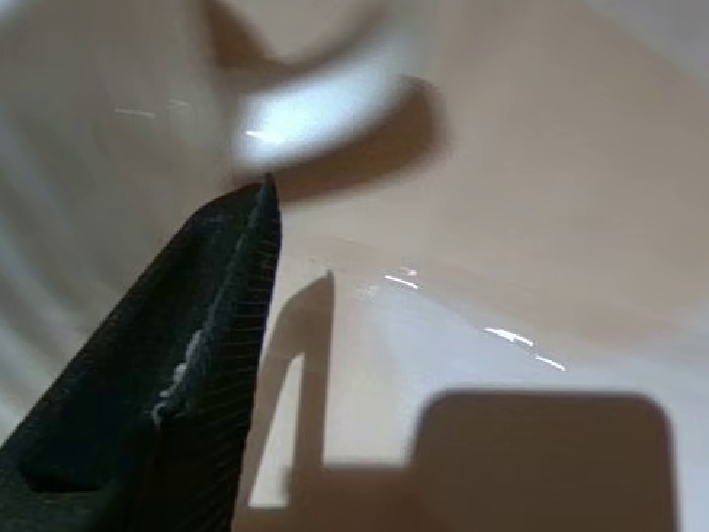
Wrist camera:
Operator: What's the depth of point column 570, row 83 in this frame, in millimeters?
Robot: 202mm
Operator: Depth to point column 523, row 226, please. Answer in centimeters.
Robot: 18.6cm
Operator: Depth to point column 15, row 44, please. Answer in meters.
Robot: 0.092m
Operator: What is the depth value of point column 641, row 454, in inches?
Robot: 6.5in
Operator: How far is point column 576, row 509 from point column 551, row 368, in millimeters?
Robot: 26mm
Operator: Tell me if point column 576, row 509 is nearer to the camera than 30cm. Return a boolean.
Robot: True
